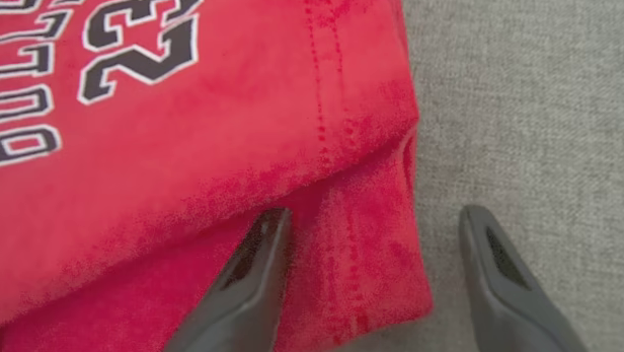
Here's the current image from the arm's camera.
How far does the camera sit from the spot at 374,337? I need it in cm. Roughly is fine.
10 centimeters
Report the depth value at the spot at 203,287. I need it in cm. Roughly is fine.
10 centimeters
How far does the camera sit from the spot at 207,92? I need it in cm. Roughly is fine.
11 centimeters
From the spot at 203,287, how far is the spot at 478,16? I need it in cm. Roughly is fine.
9 centimeters
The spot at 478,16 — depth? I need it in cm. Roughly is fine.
12 centimeters
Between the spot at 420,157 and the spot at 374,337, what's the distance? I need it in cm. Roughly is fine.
4 centimeters
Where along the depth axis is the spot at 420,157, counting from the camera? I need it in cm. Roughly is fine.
11 centimeters
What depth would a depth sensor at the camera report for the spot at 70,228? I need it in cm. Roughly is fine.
10 centimeters
